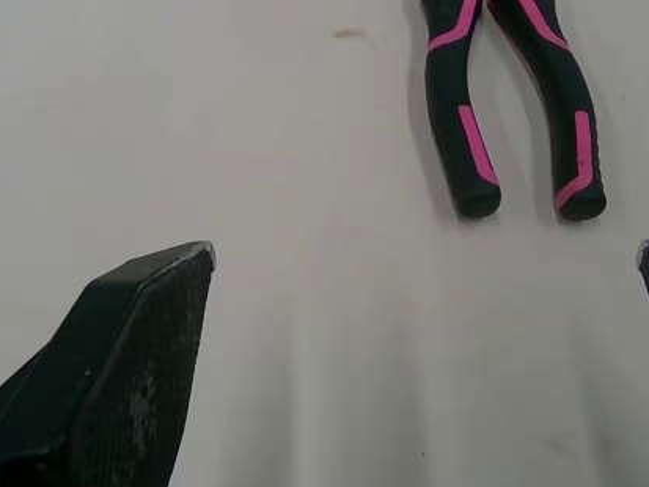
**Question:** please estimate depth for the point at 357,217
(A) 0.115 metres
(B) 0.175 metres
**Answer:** (B)

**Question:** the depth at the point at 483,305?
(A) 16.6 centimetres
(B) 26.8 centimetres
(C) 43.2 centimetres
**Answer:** (A)

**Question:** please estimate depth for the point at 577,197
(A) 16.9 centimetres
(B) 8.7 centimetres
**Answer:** (A)

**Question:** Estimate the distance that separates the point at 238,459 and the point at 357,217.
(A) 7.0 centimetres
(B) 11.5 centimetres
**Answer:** (A)

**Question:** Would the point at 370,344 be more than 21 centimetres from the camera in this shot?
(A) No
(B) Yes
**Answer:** (A)

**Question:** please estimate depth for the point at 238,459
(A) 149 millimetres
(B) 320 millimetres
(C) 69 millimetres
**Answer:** (A)

